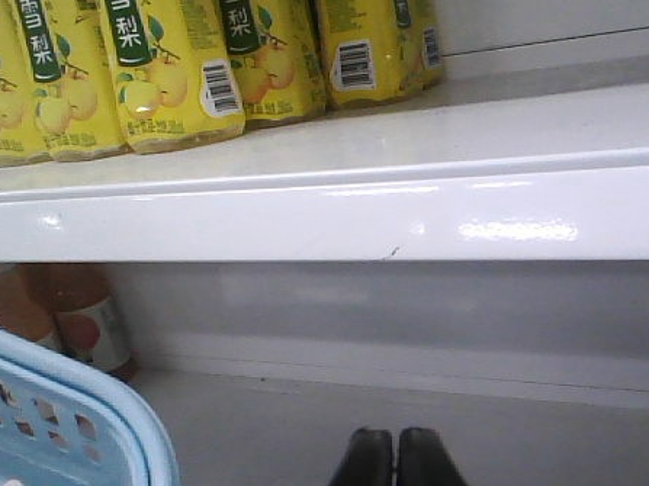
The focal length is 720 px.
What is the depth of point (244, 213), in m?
0.300
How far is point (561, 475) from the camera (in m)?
0.574
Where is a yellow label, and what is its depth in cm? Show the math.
Position in the image: (179, 99)
Edge pixels: (110, 68), (224, 45)
Apparent size = √((224 − 110)² + (68 − 45)²) = 116 px
True size ≈ 6.4 cm
Distance = focal length × true size / apparent size = 720 × 6.4 / 116 = 39.7 cm
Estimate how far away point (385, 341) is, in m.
0.729
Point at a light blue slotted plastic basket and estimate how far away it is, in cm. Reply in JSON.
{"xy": [55, 466], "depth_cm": 32.1}
